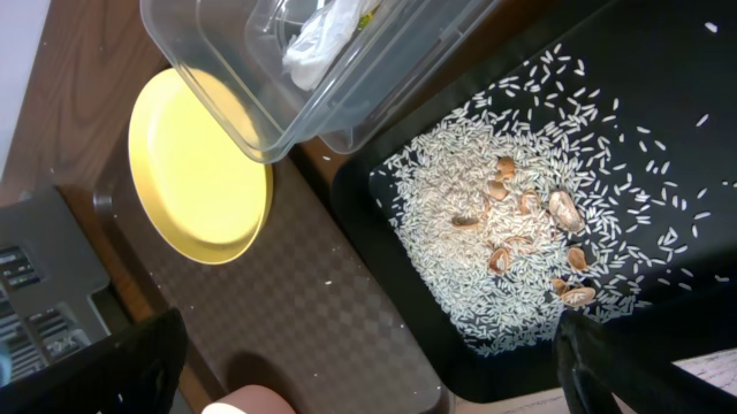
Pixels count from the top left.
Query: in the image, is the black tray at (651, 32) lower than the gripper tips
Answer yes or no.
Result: No.
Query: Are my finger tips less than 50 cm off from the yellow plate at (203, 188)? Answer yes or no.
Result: Yes.
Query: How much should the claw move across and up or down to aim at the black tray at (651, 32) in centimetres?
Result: Right: 14.8 cm, up: 7.3 cm.
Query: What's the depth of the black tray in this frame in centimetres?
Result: Approx. 19.2 cm.
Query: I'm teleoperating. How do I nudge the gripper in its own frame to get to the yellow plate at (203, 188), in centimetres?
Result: Left: 16.4 cm, down: 6.8 cm, forward: 27.4 cm.
